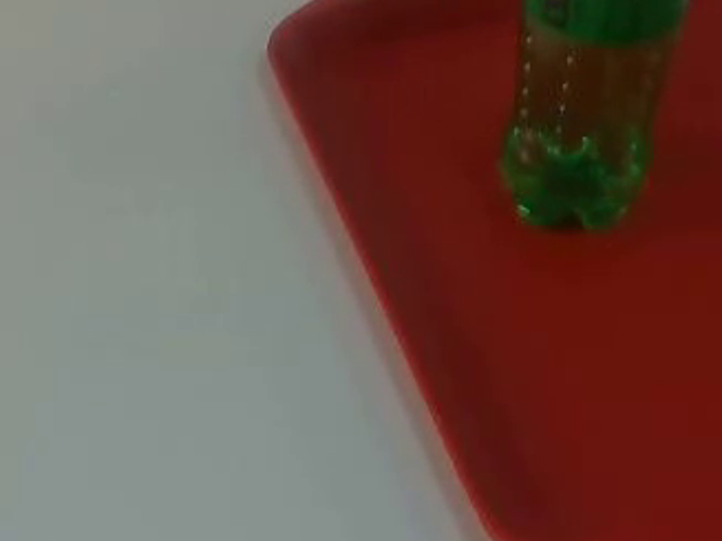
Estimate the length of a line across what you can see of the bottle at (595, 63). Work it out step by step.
Actual size ≈ 5.7 cm
Endpoints: (519, 54), (666, 72)
Apparent size = √((666 − 519)² + (72 − 54)²) = 148 px
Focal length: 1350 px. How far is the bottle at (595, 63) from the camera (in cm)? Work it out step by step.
Depth = focal length × actual size ÷ apparent size = 1350 × 5.7 ÷ 148 = 52.0 cm
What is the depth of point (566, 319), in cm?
55.3
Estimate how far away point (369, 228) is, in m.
0.59
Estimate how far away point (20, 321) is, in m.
0.56
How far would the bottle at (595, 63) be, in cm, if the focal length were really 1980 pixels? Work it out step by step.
Depth = focal length × actual size ÷ apparent size = 1980 × 5.7 ÷ 148 = 76.3 cm
